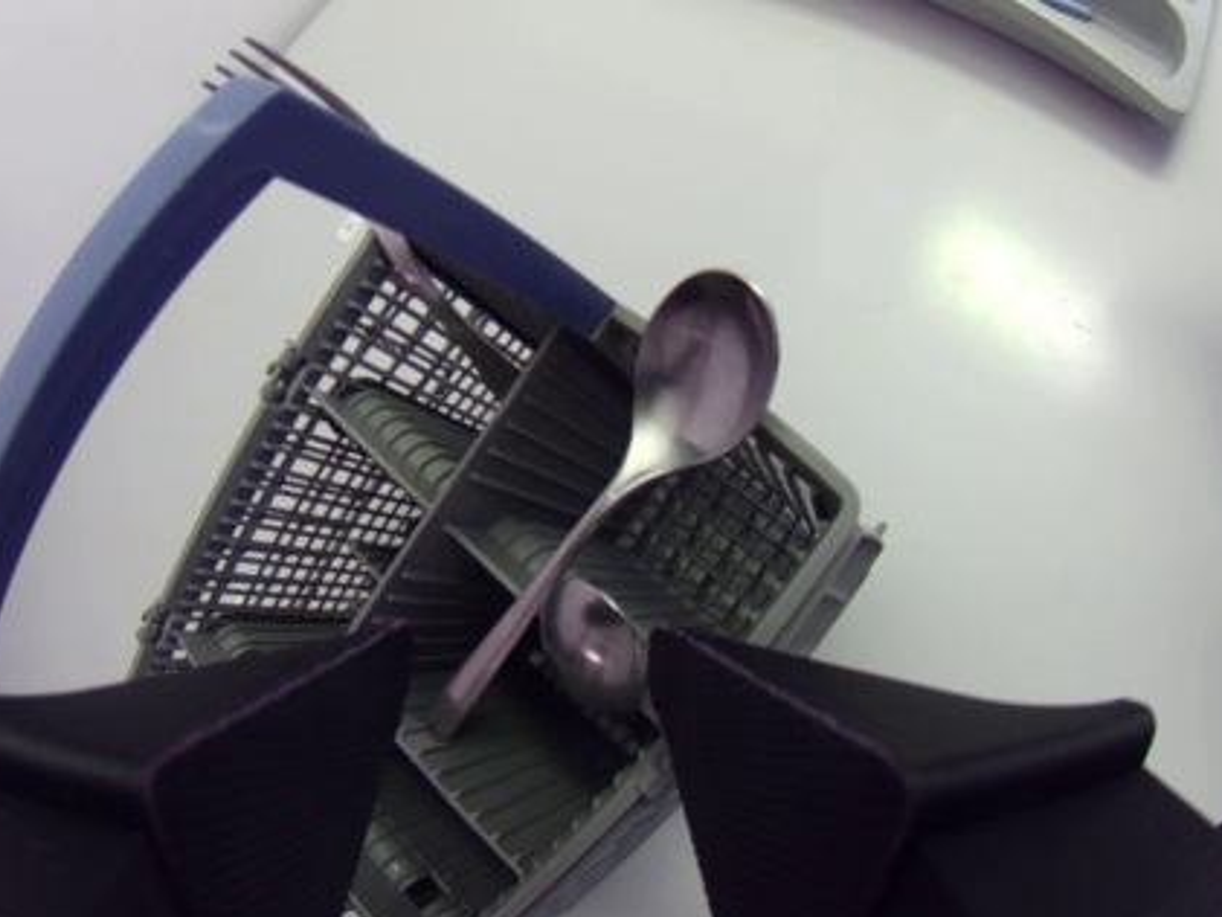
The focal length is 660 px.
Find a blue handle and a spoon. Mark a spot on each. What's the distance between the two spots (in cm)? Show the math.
Blue handle: pixel (256, 134), depth ≈ 6.4 cm
Spoon: pixel (593, 642), depth ≈ 13.7 cm
Offset in the image plane ≈ 8.8 cm
Depth offset = 13.7 − 6.4 = 7.3 cm
Distance = √(offset in the image plane² + depth offset²) = √(8.8² + 7.3²) = 11.4 cm
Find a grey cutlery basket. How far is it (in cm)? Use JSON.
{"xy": [419, 555], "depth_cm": 15.1}
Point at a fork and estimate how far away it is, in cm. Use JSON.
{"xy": [494, 367], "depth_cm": 19.5}
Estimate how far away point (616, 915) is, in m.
0.22
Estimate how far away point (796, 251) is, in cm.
23.7
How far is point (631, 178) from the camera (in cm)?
27.9
